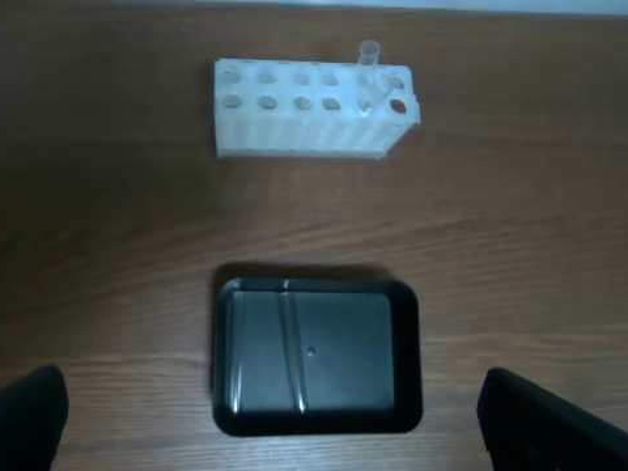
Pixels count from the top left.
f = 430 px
1. How far into the scene is the white rack at <305, 111>, counting from the camera? No need to be exact. Don't use digits.
Thirty-seven centimetres
2. How far into the scene is the black tray at <315, 353>, counting from the camera? No need to be exact. Don't use digits.
Forty-one centimetres
3. I want to know how far point <244, 370> is from the camera. No need to be exact. Don't use digits.
Thirty-nine centimetres
4. Let me know the depth of point <346, 395>. No need to be exact. Don't use digits.
Forty-one centimetres
5. So how much further back is point <378, 279> than point <126, 346>, then? No need to be exact. Don't use digits.
Seven centimetres
6. Give the depth of point <281, 177> relative to the camera. No need to be exact. Don't use digits.
Forty-four centimetres
7. Along the viewing direction, how far away is point <408, 389>? No need to be exact. Don't use digits.
Forty centimetres
